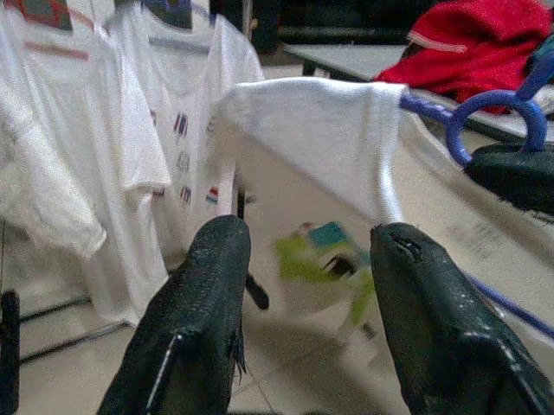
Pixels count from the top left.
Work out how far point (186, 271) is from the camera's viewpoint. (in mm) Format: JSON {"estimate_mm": 71}
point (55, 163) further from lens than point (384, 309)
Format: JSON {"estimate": true}
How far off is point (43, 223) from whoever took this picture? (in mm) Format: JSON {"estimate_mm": 602}
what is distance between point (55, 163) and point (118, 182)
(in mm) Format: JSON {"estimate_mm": 135}
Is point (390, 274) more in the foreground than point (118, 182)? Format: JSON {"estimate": true}
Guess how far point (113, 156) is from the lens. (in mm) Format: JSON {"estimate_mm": 678}
